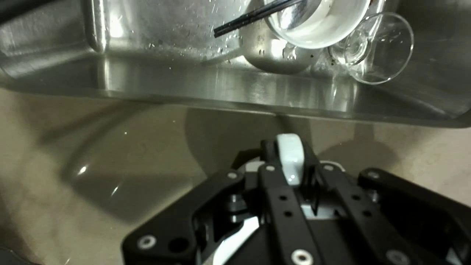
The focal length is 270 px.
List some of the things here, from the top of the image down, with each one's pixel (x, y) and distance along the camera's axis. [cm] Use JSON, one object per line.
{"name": "black chopstick", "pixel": [256, 16], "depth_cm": 26.9}
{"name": "metal spoon", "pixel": [291, 17], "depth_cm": 33.2}
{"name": "white bowl", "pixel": [333, 20], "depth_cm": 31.9}
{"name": "clear glass cup", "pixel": [381, 46], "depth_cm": 34.3}
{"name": "stainless steel sink", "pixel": [166, 51], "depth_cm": 35.4}

